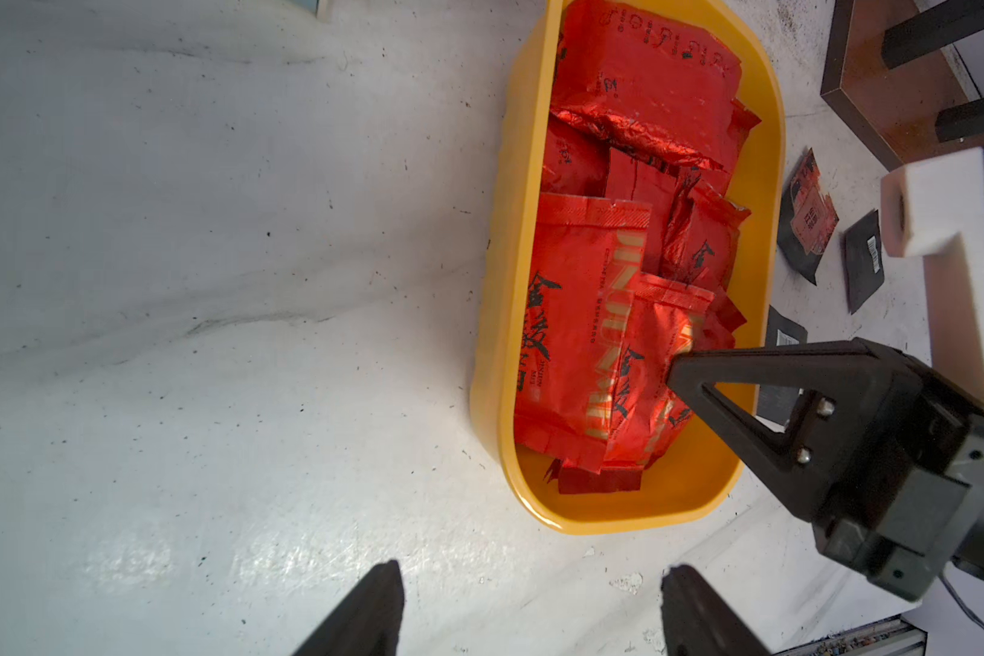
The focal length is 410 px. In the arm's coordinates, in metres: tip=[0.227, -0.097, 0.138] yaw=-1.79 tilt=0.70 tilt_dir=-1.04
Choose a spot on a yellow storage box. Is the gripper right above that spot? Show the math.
Yellow storage box: at (690, 479)
Where the gripper would land: (407, 463)
Error right in the picture ≈ 0.147 m
Error up in the picture ≈ -0.020 m
Picture right, in the arm's axes = (cos(yaw), sin(yaw)) = (cos(-1.79), sin(-1.79)) = (-0.217, -0.976)
Picture up, in the arm's axes = (-sin(yaw), cos(yaw)) = (0.976, -0.217)
Move = error right × picture right + error up × picture up = 0.147 × (-0.217, -0.976) + (-0.020) × (0.976, -0.217) = (-0.051, -0.139) m
Goal = tip + move = (0.227, -0.097) + (-0.051, -0.139) = (0.176, -0.236) m
Length of the move = √((-0.051)² + (-0.139)²) = 0.148 m
Lined up (within 0.02 m)? 0.148 ≥ 0.02, so no
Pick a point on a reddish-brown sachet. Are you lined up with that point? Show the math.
Reddish-brown sachet: at (590, 232)
Where the gripper would land: (407, 463)
Error right in the picture ≈ 0.061 m
Error up in the picture ≈ 0.099 m
Picture right, in the arm's axes = (cos(yaw), sin(yaw)) = (cos(-1.79), sin(-1.79)) = (-0.217, -0.976)
Picture up, in the arm's axes = (-sin(yaw), cos(yaw)) = (0.976, -0.217)
Move = error right × picture right + error up × picture up = 0.061 × (-0.217, -0.976) + 0.099 × (0.976, -0.217) = (0.083, -0.081) m
Goal = tip + move = (0.227, -0.097) + (0.083, -0.081) = (0.310, -0.178) m
Length of the move = √(0.083² + (-0.081)²) = 0.116 m
Lined up (within 0.02 m)? 0.116 ≥ 0.02, so no
